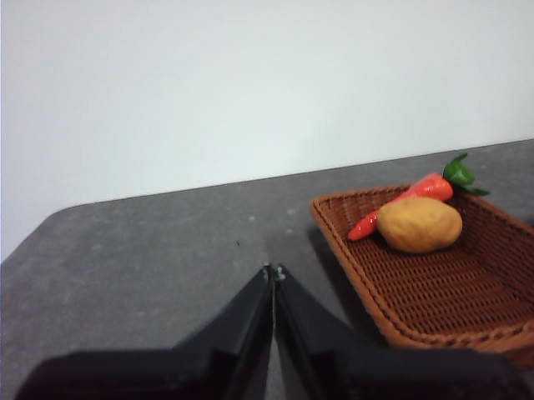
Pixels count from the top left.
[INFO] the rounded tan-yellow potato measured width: 6.3 centimetres
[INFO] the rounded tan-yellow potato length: 9.0 centimetres
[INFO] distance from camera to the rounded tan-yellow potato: 41.4 centimetres
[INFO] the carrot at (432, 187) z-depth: 47.4 centimetres
